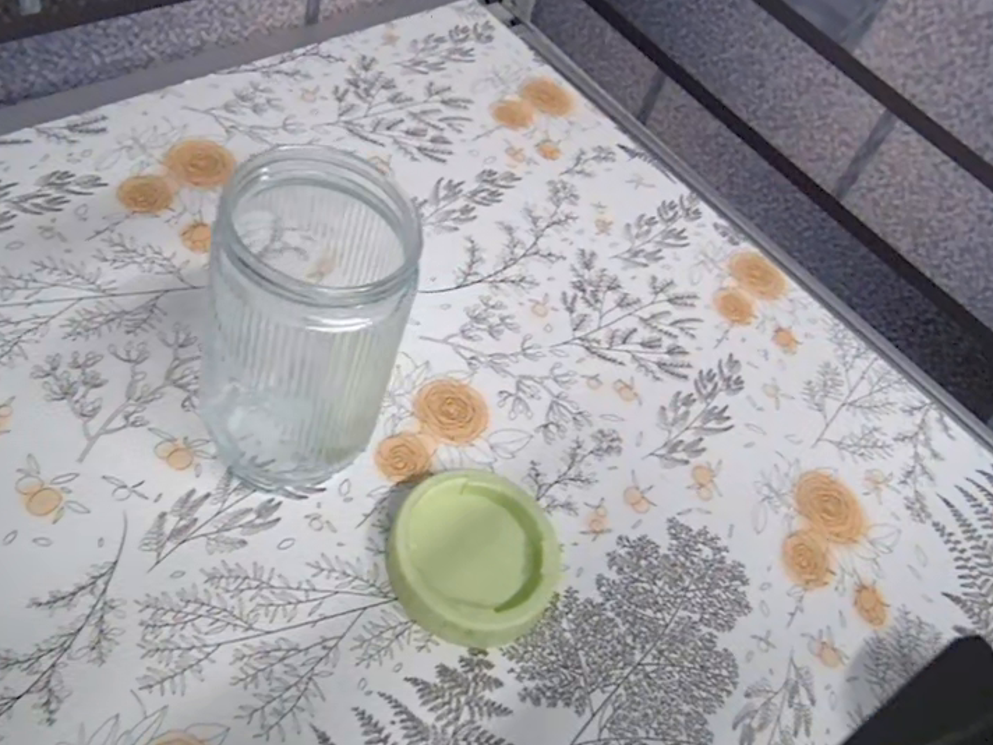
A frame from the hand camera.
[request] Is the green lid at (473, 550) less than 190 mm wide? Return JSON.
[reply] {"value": true}
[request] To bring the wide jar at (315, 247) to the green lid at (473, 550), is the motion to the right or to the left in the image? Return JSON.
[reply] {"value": "right"}
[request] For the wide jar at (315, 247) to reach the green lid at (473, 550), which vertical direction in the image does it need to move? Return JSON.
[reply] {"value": "down"}
